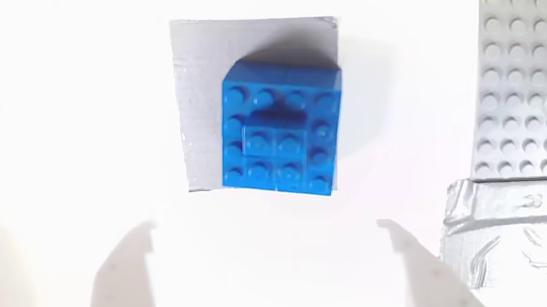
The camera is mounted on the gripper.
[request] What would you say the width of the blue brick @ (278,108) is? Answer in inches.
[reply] ~1.3 inches
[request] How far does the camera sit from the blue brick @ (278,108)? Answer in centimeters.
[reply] ~14.0 centimeters
